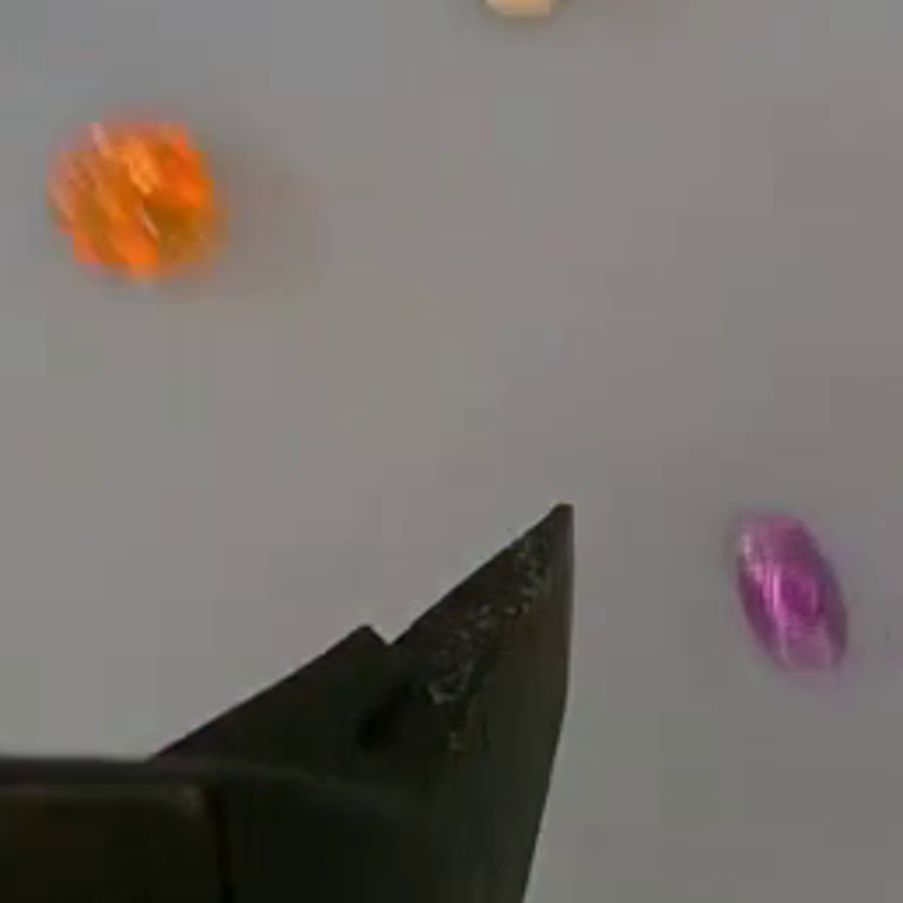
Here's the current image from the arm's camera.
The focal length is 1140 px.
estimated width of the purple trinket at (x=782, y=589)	1.5 centimetres.
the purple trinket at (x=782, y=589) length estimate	2.2 centimetres.
